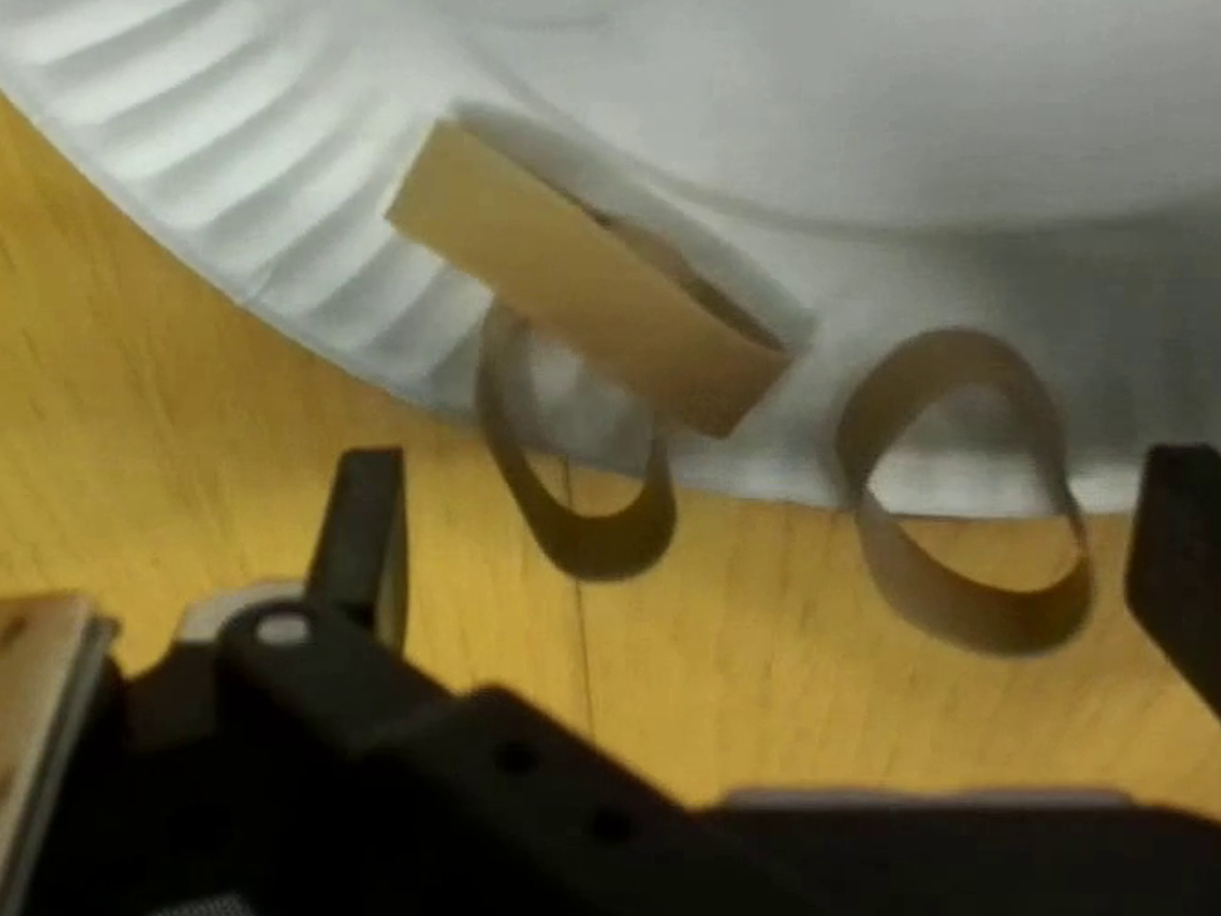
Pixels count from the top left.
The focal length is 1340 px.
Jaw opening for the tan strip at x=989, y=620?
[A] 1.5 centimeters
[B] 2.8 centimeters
B
